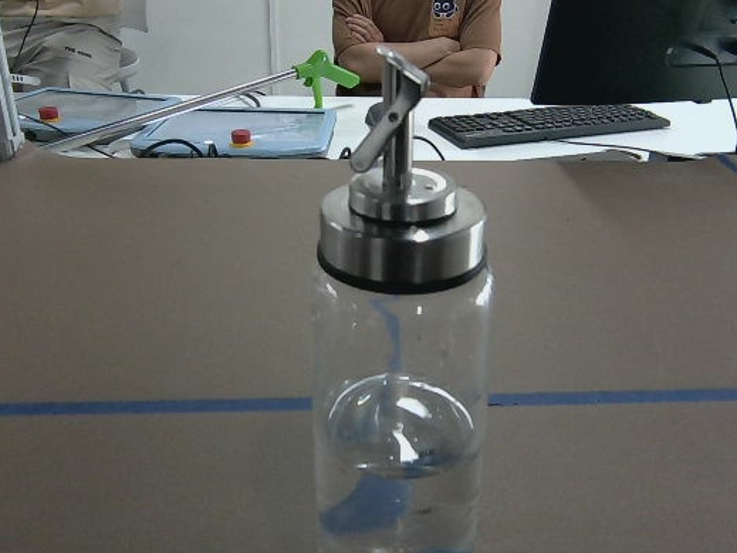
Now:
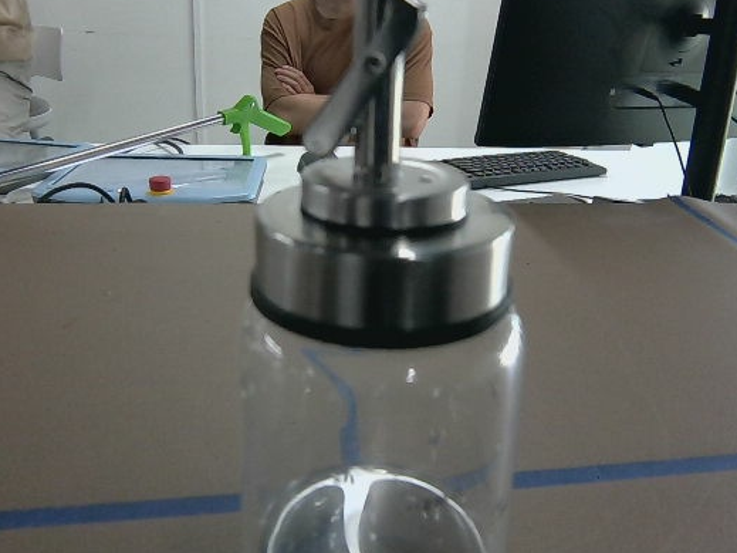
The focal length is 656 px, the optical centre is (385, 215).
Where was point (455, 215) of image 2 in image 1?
[447, 211]
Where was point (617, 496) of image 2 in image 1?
[611, 415]
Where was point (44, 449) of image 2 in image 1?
[166, 359]
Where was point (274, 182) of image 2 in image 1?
[343, 135]
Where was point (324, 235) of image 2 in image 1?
[362, 224]
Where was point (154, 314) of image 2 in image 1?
[242, 257]
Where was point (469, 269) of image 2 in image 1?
[455, 246]
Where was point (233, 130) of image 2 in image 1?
[306, 83]
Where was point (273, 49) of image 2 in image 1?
out of view
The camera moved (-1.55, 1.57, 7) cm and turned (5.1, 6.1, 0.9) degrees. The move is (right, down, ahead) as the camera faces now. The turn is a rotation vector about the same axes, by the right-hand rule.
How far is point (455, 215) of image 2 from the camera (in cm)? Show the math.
In image 1: (447, 211)
Lens distortion: small
Without the rotation = (447, 211) rotated by (-5.1, -6.1, -0.9) degrees = (377, 269)
Parallax in x = 377 - 455 = -78 px
Pixels from centre = 377 - 385 = -8 px
Depth = (focal length * move right - pixels from centre * move ahead) / parallax = (656 * (-1.55) - (-8) * 7) / (-78) = (-1016.8 - (-56)) / (-78) = -960.8 / (-78) = 12.3 cm
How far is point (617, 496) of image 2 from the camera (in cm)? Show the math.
In image 1: (611, 415)
Lens distortion: small
Without the rotation = (611, 415) rotated by (-5.1, -6.1, -0.9) degrees = (545, 470)
Parallax in x = 545 - 617 = -72 px
Pixels from centre = 545 - 385 = 160 px
Depth = (focal length * move right - pixels from centre * move ahead) / parallax = (656 * (-1.55) - 160 * 7) / (-72) = (-1016.8 - 1120) / (-72) = -2136.8 / (-72) = 29.7 cm
